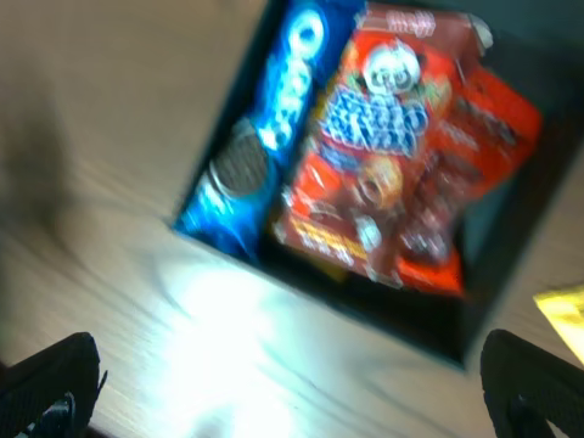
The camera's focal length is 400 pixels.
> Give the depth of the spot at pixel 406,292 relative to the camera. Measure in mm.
Roughly 296 millimeters
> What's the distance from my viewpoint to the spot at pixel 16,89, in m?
Roughly 0.346 meters
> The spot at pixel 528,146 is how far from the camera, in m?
Roughly 0.269 meters
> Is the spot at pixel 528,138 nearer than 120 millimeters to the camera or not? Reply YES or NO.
NO
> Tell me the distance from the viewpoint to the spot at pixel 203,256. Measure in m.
Roughly 0.326 meters
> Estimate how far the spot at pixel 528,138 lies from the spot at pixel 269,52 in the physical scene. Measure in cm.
Roughly 18.2 centimeters
